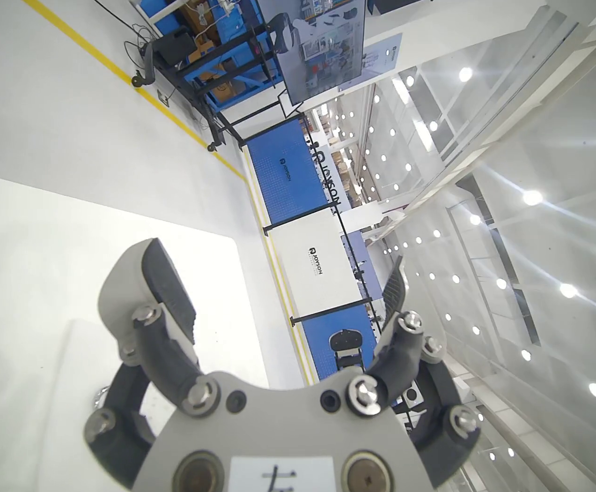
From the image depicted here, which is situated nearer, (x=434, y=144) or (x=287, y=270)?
(x=287, y=270)

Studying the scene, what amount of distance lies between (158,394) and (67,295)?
0.657 ft

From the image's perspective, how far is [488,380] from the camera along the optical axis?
6.550 metres

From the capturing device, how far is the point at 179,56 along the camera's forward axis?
167.5 cm

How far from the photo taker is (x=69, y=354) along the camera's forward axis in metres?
0.236

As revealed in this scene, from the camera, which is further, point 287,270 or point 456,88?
point 456,88

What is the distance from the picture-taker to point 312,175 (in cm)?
330.8

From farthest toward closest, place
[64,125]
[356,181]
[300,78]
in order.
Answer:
1. [356,181]
2. [300,78]
3. [64,125]

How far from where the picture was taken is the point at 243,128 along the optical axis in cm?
336.1

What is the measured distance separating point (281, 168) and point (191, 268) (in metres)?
3.169

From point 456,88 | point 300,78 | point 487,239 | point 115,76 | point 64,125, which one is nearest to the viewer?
point 64,125

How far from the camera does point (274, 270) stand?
10.497ft

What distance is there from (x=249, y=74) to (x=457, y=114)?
4640mm

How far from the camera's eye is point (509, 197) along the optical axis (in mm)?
4511

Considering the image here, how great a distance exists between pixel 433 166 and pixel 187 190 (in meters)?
5.891

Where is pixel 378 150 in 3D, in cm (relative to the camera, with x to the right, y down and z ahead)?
(243.1, -289.2, 682.8)

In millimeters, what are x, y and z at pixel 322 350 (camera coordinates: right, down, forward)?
(334, 1433, 3054)

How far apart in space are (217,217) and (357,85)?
2.775 m

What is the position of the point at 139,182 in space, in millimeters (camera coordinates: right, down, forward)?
(-963, -387, 1296)

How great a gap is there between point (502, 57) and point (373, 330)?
4.913 m

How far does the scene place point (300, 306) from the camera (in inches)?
124.30

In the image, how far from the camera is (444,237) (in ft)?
20.988

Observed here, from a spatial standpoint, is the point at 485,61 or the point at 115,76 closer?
the point at 115,76
